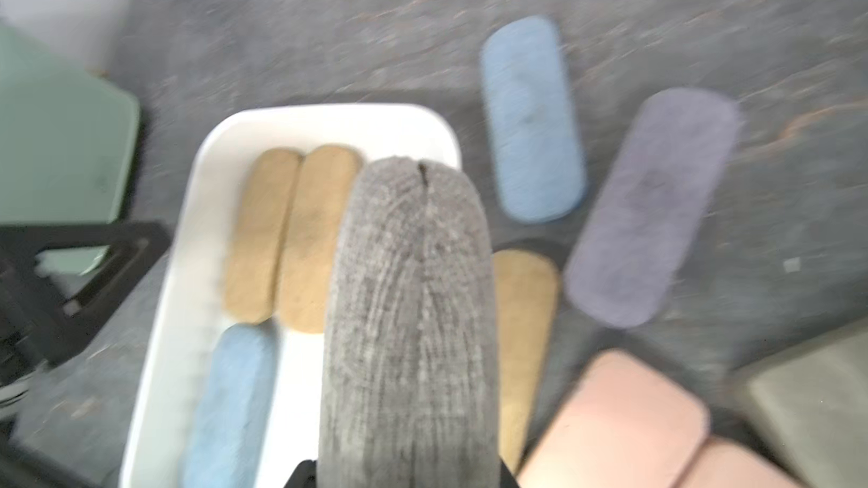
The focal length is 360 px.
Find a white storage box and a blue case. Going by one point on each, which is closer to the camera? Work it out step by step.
White storage box: at (162, 339), depth ~ 32.0 cm
Blue case: at (531, 117), depth ~ 27.4 cm
Comparison: 27.4 < 32.0
Closer: blue case
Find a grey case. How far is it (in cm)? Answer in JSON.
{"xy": [406, 311], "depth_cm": 6.9}
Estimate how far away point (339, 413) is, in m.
0.068
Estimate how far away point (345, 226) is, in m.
0.079
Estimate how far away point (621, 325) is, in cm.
24.4
